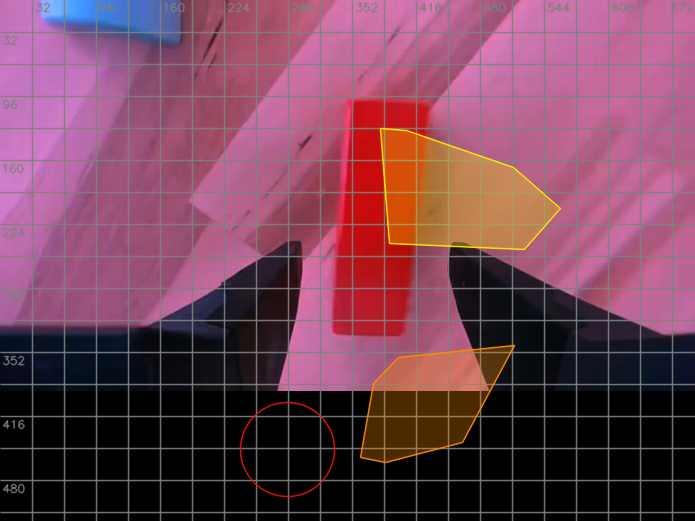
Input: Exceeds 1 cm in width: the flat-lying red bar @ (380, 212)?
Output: yes
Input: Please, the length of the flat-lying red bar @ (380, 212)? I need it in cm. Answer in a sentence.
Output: The length of the flat-lying red bar @ (380, 212) is about 7 cm.
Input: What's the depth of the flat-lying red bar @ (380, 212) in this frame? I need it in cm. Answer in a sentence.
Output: Looking through the camera, the flat-lying red bar @ (380, 212) is about 11 cm away.
